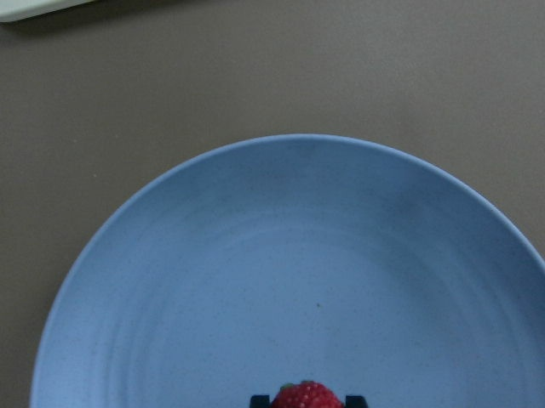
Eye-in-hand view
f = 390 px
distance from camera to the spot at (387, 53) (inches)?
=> 8.1
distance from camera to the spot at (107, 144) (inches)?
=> 8.5
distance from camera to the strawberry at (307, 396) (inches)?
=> 5.0
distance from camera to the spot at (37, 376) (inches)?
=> 6.7
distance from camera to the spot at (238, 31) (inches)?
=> 8.6
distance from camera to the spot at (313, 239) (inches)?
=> 7.6
